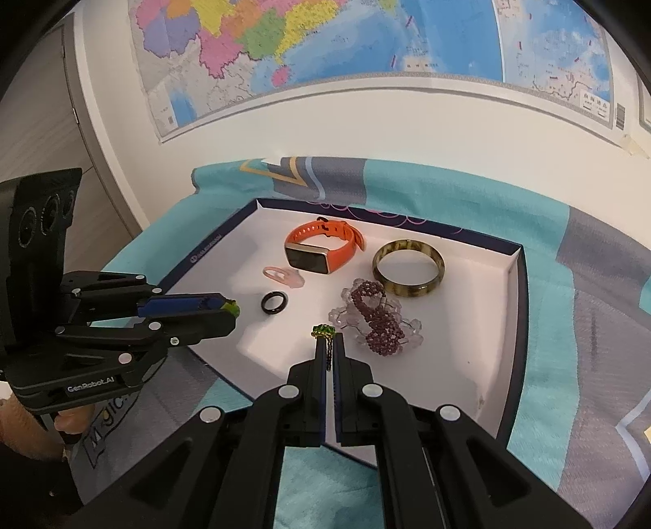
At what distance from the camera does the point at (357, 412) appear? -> Roughly 7.3 cm.
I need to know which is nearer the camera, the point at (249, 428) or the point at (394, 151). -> Closer: the point at (249, 428)
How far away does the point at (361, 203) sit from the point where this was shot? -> Depth: 31.6 cm.
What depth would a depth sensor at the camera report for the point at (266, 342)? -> Roughly 18.0 cm from the viewpoint.
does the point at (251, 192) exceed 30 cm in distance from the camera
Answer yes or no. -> yes
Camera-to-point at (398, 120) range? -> About 23.3 cm.
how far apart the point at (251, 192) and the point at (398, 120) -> The distance is about 28.4 cm.
